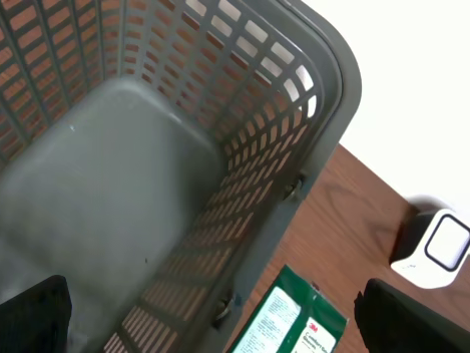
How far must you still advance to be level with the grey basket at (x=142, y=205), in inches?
13.1 inches from the fingertips.
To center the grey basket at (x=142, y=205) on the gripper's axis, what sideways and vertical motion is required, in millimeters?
Move the gripper 107 millimeters left and 165 millimeters down.
